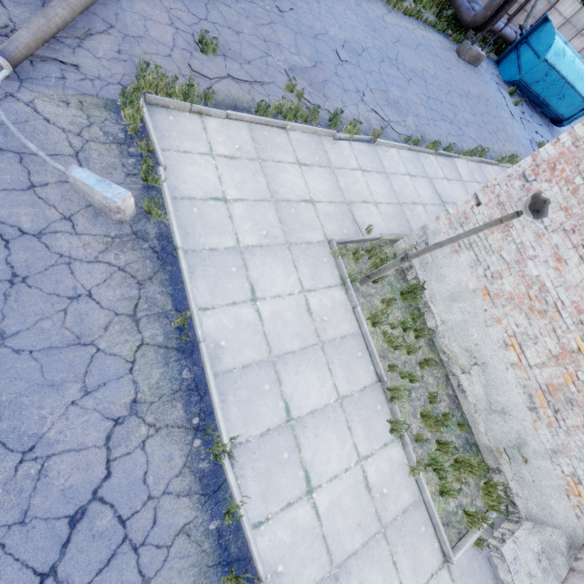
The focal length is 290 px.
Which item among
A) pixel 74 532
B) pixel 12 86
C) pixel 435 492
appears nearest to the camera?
pixel 74 532

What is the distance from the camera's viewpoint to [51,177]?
4.16 meters

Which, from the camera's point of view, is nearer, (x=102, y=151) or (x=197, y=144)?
(x=102, y=151)

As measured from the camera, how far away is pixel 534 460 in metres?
5.32

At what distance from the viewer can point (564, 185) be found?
14.6ft

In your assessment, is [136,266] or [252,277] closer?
[136,266]

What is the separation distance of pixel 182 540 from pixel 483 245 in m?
6.54

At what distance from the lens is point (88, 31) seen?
5324 mm

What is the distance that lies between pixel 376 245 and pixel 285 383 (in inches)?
158

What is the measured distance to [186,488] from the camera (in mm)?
3607

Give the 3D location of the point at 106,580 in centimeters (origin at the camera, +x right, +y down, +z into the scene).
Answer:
(-193, 299, 303)

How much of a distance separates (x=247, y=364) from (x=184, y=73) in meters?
6.05

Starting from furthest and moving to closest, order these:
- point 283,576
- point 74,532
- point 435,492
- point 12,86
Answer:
point 435,492
point 12,86
point 283,576
point 74,532

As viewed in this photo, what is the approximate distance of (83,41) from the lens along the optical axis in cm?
520

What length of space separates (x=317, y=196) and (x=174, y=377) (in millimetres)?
4726

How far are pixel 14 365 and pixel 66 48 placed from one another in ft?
17.4

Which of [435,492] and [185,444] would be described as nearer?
[185,444]

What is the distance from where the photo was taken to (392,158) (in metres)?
8.68

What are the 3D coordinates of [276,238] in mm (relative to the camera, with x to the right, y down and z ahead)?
(-290, -1029, 5629)

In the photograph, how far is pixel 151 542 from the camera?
329 centimetres

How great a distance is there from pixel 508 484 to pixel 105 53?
1120cm

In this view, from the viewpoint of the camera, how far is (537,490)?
211 inches

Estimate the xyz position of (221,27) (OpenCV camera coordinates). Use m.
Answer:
(-1.73, -6.45, 7.13)
